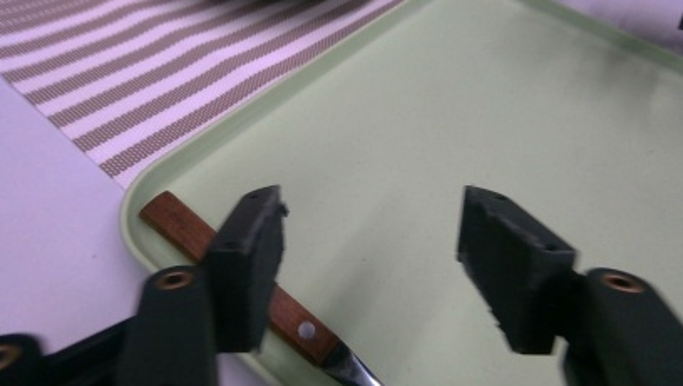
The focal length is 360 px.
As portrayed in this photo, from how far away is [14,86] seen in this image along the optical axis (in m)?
0.200

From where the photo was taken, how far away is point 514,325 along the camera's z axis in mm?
76

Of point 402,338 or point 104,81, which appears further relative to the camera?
point 104,81

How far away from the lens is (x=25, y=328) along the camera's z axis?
135mm

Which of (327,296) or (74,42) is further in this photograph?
(74,42)

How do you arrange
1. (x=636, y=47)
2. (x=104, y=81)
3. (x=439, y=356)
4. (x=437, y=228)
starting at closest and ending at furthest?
(x=439, y=356) < (x=437, y=228) < (x=104, y=81) < (x=636, y=47)

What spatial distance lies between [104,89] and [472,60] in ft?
0.807

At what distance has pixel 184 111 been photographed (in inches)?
8.12

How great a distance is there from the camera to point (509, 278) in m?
0.078

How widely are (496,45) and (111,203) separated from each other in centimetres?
28.6

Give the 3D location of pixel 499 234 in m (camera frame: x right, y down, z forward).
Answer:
(0.036, 0.009, 0.082)

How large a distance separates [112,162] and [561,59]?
0.324 m

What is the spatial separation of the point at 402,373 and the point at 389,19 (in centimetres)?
24.1

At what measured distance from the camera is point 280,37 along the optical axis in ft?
0.845

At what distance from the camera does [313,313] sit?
0.150 metres

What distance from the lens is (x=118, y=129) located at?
19.3cm

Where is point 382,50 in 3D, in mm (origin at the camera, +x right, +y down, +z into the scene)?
(29, -102, 260)

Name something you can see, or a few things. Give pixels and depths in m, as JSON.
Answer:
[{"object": "wooden handle", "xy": [195, 231], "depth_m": 0.152}]
